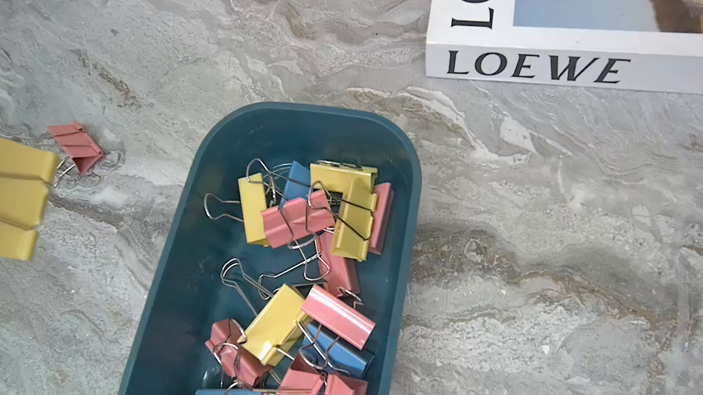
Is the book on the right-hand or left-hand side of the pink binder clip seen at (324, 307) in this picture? right
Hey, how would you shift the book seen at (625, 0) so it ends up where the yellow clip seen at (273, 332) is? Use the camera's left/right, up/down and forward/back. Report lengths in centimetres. left by 26.8, then down by 23.5, then back by 2.0
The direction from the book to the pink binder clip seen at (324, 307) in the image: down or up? down
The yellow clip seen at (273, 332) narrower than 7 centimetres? yes
